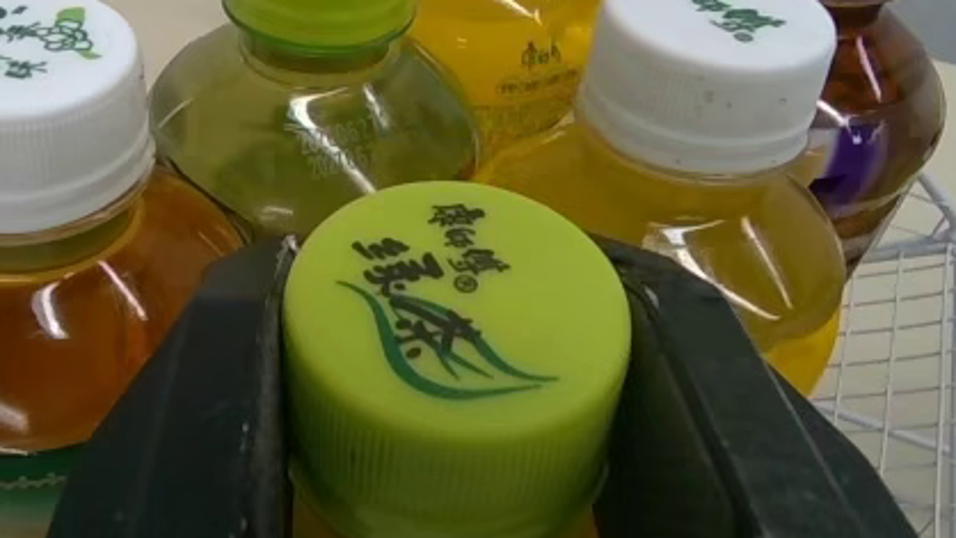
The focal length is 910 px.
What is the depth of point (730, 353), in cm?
7.1
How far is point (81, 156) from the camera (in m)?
0.106
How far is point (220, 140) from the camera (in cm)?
14.7
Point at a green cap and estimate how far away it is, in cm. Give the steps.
Location: (456, 355)
Edges: (289, 375), (623, 375)
Apparent size = 623 - 289 = 334 px
Real size ~ 2.7 cm
Distance from the camera = focal length * real size / apparent size = 910 * 2.7 / 334 = 7.4 cm
